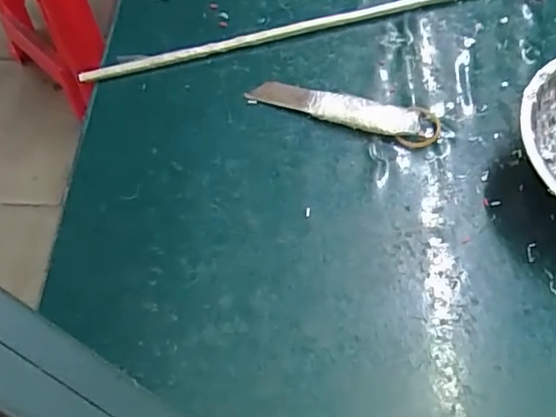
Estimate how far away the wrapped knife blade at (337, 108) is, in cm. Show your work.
Endpoints: (246, 93), (431, 133)
Real span ≈ 11.5 cm
Apparent span = √((431 - 246)² + (133 - 93)²) = 189 px
Focal length ≈ 550 px
Depth = focal length × real span / apparent span = 550 × 11.5 / 189 = 33.5 cm
